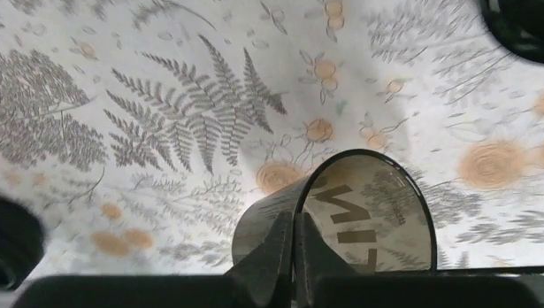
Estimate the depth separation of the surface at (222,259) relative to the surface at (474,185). The depth of the surface at (222,259) minus the depth of the surface at (474,185) comes out to 11.9 centimetres.
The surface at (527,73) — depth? The distance from the camera to the surface at (527,73) comes out to 20.1 centimetres.
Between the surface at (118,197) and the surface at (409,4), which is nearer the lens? Between the surface at (409,4) and the surface at (118,197), the lens is nearest to the surface at (409,4).
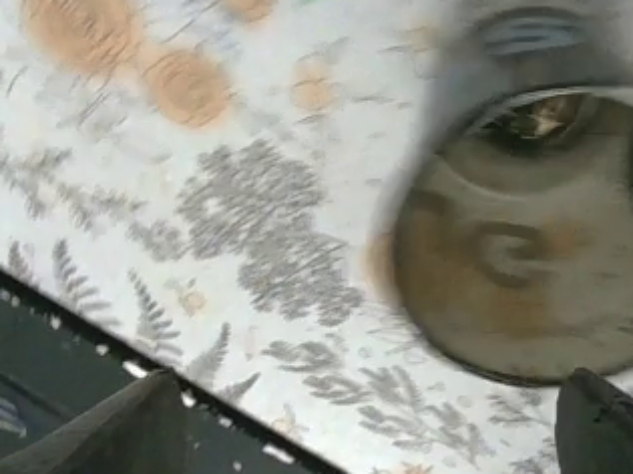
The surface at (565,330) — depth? The distance from the camera to the surface at (565,330) comes out to 33.4 centimetres.
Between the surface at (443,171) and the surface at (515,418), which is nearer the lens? Between the surface at (515,418) and the surface at (443,171), the lens is nearest to the surface at (443,171).
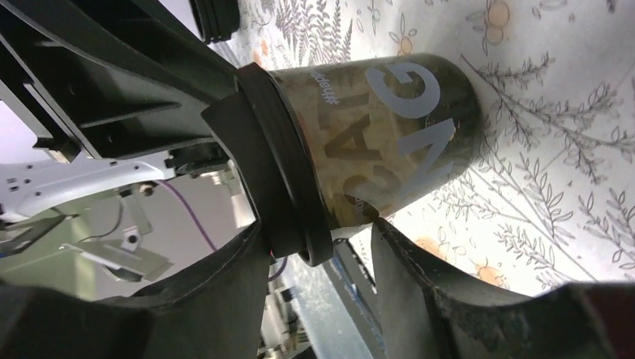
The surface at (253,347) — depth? The distance from the camera to the surface at (253,347) comes out to 10.6 centimetres.
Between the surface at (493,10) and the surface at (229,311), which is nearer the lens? Between the surface at (229,311) and the surface at (493,10), the lens is nearest to the surface at (229,311).
